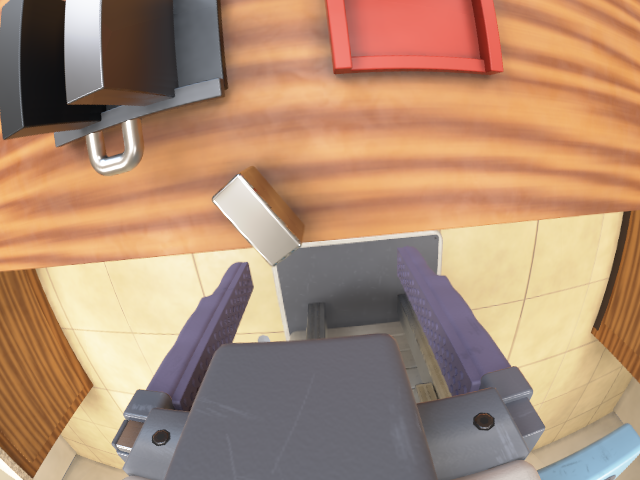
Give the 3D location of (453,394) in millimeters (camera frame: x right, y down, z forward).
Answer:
(43, 49, 83)

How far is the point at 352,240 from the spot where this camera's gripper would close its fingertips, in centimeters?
76.8

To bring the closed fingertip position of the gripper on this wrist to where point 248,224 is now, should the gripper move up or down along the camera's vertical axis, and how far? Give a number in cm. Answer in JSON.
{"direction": "up", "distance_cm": 3.0}

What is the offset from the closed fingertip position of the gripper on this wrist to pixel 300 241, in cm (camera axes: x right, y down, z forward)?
(-2.0, -1.4, 11.8)

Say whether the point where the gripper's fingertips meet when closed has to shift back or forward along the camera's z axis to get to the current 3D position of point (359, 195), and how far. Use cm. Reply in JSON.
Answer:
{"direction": "forward", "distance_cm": 16.1}

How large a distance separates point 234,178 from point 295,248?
0.085 m

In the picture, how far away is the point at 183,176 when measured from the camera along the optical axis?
1.051 ft

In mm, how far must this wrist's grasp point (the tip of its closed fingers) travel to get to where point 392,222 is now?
192

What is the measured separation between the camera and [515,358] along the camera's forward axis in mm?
1413

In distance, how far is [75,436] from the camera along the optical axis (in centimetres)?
189.2

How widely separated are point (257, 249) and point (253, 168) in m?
0.085

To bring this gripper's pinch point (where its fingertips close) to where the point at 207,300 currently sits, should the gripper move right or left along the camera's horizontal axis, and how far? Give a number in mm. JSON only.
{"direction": "left", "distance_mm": 51}

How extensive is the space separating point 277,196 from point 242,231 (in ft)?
0.193

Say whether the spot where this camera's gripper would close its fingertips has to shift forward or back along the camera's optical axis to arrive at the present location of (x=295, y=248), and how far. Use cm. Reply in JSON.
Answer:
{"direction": "forward", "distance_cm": 11.8}

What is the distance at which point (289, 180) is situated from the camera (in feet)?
1.061

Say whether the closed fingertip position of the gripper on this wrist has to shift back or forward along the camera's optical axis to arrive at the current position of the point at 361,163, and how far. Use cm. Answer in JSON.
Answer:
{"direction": "forward", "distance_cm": 14.9}

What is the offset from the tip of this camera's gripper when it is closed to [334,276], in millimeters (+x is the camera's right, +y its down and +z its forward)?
(44, 100, 803)

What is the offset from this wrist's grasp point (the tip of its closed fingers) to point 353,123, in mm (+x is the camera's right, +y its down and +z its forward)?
(33, -136, 134)

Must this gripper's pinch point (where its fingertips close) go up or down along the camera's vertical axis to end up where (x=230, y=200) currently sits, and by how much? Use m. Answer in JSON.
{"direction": "up", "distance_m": 0.051}

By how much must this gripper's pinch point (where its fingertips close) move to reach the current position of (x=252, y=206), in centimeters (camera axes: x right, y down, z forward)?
(-6.3, -4.6, 10.4)
